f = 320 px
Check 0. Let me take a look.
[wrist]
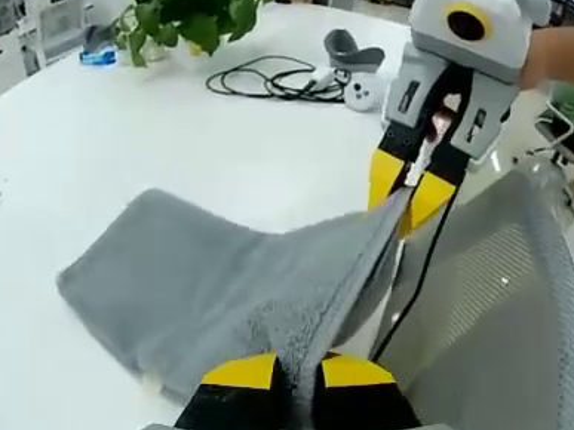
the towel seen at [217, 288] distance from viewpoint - 29.2 centimetres
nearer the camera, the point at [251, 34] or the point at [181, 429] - The point at [181, 429]
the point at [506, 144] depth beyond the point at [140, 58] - 157.7 centimetres
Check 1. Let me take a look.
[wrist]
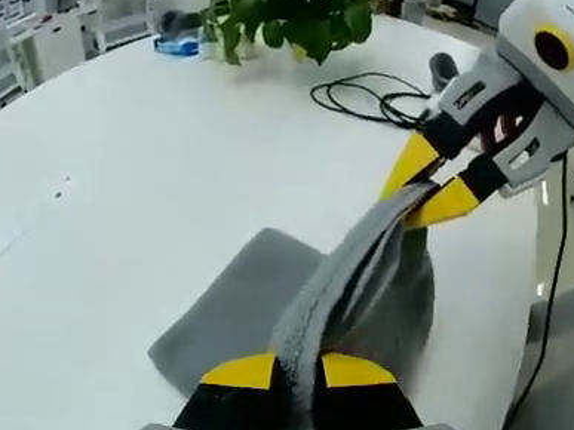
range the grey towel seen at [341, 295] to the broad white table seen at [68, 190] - 42.3 centimetres
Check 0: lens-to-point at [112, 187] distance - 39.7 centimetres
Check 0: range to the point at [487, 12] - 11.6 centimetres
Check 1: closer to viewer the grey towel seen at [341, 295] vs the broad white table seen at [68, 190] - The grey towel
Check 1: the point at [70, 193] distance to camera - 36.9 centimetres
